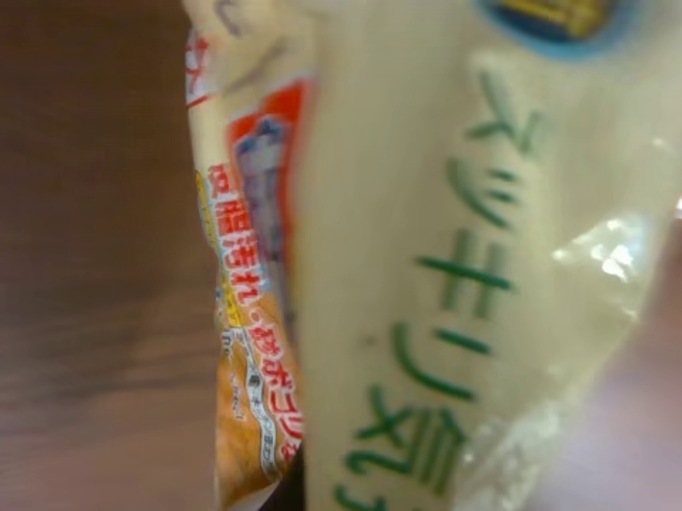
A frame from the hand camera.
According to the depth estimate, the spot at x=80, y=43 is 15.7 cm from the camera.
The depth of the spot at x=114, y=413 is 17.9 cm.
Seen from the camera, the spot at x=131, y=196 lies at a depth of 16.9 cm.
